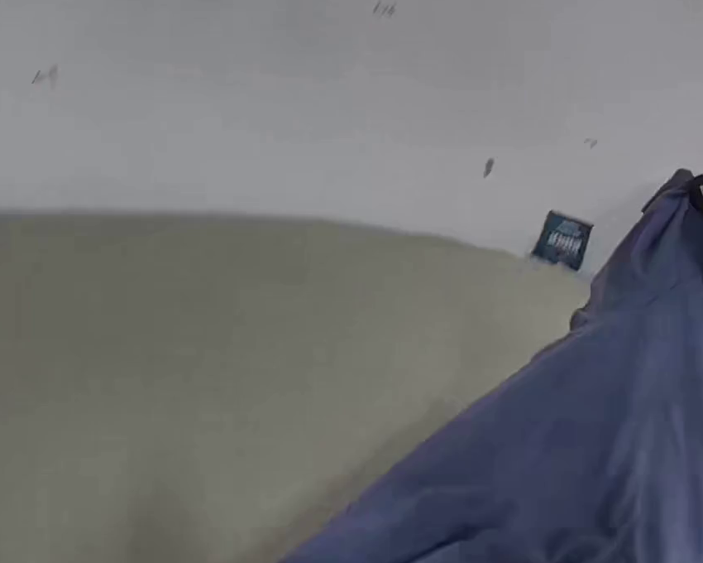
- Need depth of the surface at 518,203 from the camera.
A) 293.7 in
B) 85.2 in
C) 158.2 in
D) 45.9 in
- D) 45.9 in
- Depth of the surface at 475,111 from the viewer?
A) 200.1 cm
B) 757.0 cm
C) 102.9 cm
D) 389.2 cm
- C) 102.9 cm
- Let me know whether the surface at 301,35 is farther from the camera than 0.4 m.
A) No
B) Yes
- B) Yes
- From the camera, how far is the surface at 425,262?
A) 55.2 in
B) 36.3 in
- B) 36.3 in
